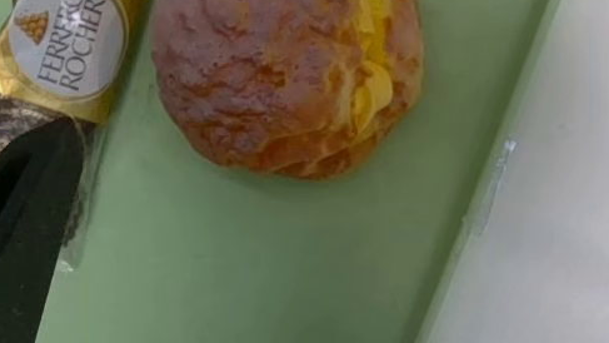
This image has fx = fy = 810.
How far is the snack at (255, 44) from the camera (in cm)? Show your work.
True size ≈ 7.1 cm
Opposite edges: (153, 50), (420, 36)
Size in pixels = √((420 − 153)² + (50 − 36)²) = 267 px
Depth = focal length × true size / size in pixels = 810 × 7.1 / 267 = 21.5 cm
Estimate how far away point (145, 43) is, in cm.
26.0
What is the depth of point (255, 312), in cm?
24.9
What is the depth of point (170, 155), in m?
0.257
